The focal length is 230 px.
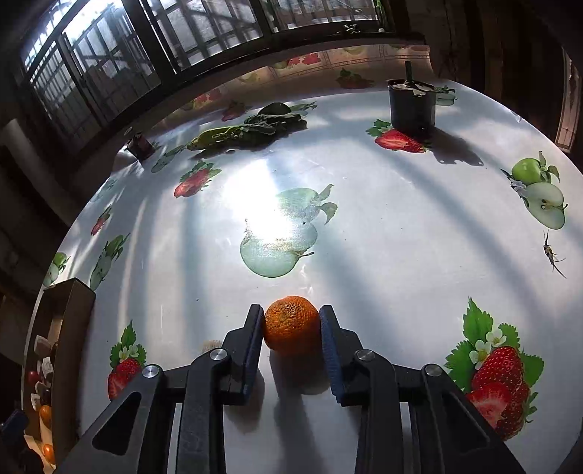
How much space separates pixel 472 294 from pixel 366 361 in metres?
0.091

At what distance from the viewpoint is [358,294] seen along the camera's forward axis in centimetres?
13.0

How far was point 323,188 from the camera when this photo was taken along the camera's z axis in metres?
0.199

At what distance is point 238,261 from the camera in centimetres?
17.2

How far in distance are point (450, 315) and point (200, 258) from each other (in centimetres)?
19.3

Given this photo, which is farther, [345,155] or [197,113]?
[197,113]

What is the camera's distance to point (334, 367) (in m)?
0.076

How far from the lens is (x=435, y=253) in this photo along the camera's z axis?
0.130 metres

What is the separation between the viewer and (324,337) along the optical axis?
9.9 centimetres

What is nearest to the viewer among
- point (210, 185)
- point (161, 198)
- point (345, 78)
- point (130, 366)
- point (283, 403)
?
point (283, 403)

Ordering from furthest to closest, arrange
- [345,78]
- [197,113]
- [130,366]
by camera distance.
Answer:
[197,113], [345,78], [130,366]

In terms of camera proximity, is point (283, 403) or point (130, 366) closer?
point (283, 403)

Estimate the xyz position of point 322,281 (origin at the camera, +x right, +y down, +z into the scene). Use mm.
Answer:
(20, 28, 143)

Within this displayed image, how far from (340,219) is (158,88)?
1.489 meters

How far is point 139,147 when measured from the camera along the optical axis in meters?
0.481

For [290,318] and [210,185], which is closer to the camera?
[290,318]

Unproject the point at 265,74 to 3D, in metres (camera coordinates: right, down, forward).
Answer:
(-0.058, -0.373, 0.421)

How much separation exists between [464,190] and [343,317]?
0.153 m

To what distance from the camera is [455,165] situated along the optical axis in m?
0.176

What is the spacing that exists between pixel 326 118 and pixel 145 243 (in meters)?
0.294

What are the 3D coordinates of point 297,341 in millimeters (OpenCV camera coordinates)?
(3, 51, 104)

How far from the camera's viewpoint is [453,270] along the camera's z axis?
119 millimetres

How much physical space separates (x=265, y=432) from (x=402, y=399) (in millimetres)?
79
